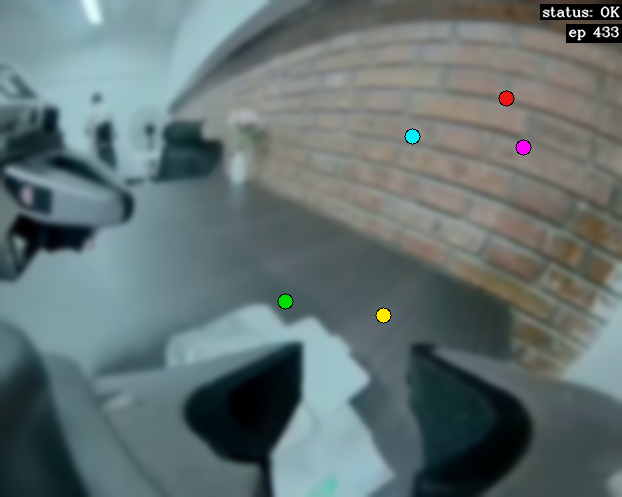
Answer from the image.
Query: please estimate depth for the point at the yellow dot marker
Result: 27.2 cm
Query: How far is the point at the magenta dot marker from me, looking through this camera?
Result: 20.4 cm
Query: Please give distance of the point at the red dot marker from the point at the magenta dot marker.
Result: 9.8 cm
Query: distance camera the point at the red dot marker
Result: 19.9 cm
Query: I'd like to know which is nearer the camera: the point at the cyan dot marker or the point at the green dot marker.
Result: the point at the green dot marker
